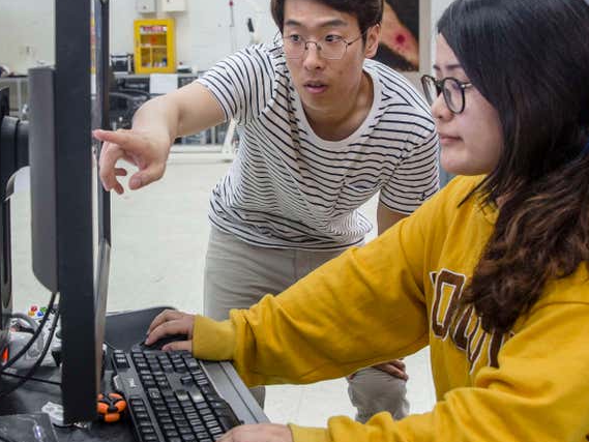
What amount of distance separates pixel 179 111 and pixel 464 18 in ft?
2.13

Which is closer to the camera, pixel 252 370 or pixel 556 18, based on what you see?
pixel 556 18

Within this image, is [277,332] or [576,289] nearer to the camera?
[576,289]

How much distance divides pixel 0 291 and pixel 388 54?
8058mm

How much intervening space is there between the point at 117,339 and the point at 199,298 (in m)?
2.84

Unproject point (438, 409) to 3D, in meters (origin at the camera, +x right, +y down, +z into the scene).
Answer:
(0.16, 0.21, 1.03)

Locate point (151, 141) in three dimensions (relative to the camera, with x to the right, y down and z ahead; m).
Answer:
(-0.21, -0.12, 1.26)

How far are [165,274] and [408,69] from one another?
5.00 meters

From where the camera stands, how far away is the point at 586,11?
3.55ft

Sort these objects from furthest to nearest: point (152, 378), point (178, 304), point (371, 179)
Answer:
1. point (178, 304)
2. point (371, 179)
3. point (152, 378)

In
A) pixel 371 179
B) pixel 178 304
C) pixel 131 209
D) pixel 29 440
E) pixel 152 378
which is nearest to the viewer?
pixel 29 440

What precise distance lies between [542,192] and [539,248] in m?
0.07

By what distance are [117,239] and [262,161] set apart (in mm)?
3712

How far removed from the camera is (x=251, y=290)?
2.07m

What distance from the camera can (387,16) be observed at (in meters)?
8.77

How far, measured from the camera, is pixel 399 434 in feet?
3.29

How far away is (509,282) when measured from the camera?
108 centimetres

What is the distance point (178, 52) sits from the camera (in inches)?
370

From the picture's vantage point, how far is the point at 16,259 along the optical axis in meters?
4.75

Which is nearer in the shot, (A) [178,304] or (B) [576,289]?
(B) [576,289]

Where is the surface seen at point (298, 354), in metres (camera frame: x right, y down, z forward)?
(0.00, 0.21, 1.42)

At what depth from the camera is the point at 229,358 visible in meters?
1.40

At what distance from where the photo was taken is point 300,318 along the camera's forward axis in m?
1.41
